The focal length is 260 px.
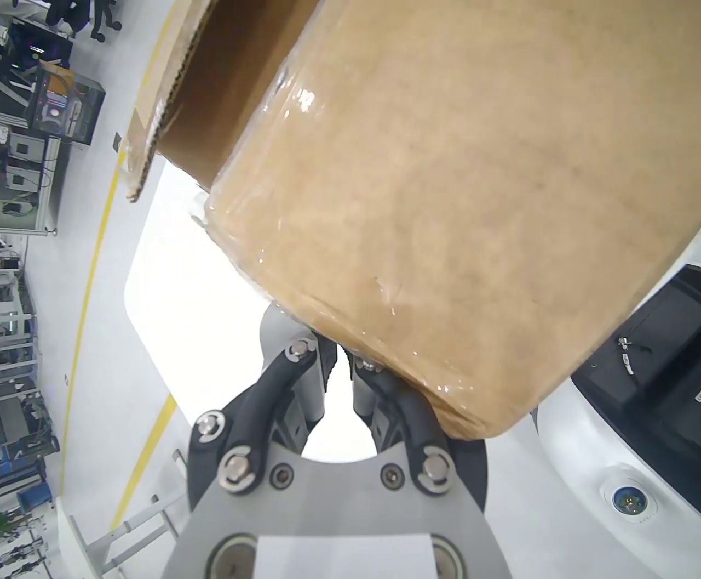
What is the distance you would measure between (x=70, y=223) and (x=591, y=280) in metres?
3.492

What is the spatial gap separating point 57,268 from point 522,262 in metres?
3.968

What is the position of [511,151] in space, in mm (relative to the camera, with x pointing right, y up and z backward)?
(44, 36, -64)

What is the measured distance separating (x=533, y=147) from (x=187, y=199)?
0.473 m

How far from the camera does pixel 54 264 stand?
2.613 m

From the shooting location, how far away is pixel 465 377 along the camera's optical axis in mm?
74

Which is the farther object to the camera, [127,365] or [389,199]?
[127,365]

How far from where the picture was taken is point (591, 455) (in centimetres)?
40.4

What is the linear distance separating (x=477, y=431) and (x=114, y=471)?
342.3 cm

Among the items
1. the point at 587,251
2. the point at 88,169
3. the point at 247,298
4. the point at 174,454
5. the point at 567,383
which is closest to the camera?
the point at 587,251

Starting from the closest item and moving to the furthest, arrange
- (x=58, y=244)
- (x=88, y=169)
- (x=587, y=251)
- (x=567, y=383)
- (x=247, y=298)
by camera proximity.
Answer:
(x=587, y=251)
(x=247, y=298)
(x=567, y=383)
(x=88, y=169)
(x=58, y=244)

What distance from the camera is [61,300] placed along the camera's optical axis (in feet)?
8.475

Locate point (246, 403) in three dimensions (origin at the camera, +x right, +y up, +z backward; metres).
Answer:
(-0.027, -0.032, -0.075)

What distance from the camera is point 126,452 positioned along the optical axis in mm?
2045

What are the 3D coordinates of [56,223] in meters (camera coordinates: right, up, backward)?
(-2.948, 0.714, -2.502)

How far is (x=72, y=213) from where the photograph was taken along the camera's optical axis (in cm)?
227.8

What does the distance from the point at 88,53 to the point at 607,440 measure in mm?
3949

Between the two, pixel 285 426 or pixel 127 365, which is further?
pixel 127 365

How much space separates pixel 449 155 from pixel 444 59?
26 millimetres

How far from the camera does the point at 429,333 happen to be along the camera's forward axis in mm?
76

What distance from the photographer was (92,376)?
229.5 cm

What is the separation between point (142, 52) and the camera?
1.575 meters

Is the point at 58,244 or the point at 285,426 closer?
the point at 285,426
